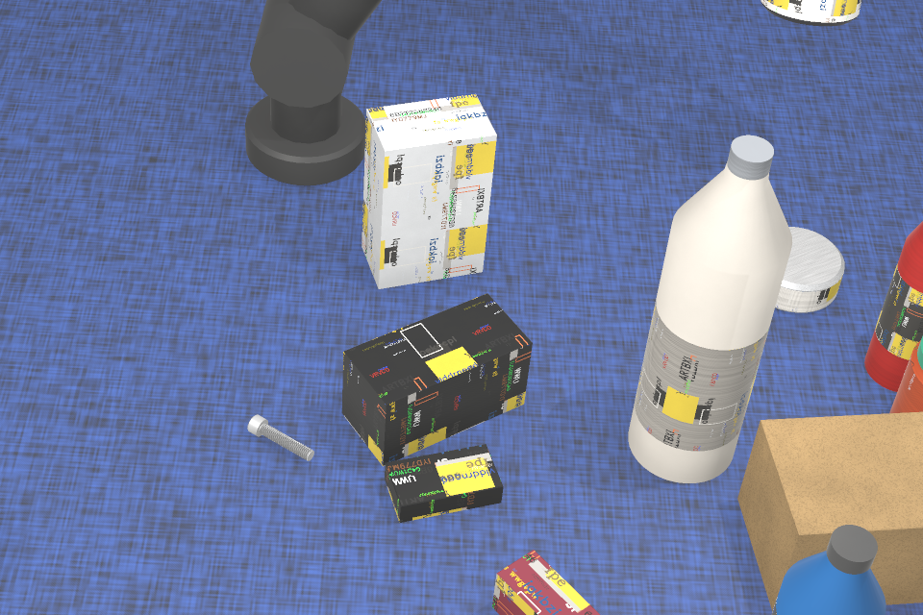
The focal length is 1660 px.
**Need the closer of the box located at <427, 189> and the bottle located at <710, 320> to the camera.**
the bottle

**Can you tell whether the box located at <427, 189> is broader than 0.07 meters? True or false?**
true

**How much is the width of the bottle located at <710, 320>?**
0.09 meters

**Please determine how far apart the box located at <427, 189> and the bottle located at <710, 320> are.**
0.31 meters

